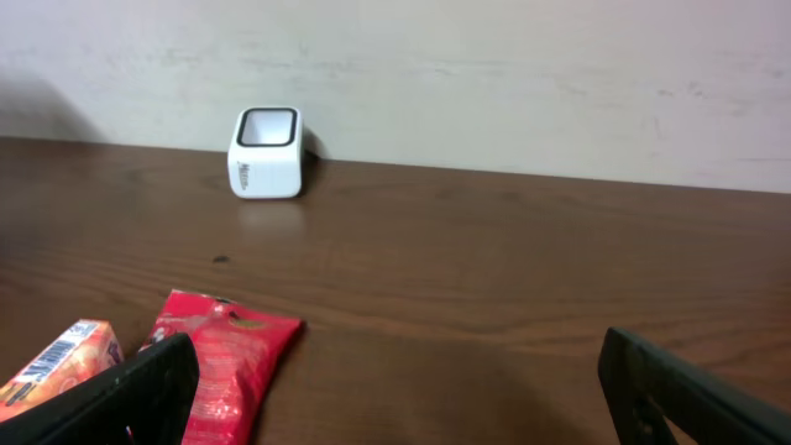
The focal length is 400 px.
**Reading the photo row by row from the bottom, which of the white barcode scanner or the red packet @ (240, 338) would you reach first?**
The red packet

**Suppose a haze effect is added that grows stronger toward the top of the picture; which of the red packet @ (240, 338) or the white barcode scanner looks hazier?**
The white barcode scanner

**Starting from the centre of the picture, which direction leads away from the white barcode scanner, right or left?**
Right

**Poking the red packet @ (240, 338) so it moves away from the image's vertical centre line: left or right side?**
Right

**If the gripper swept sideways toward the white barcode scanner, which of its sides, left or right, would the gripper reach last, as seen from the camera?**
Left

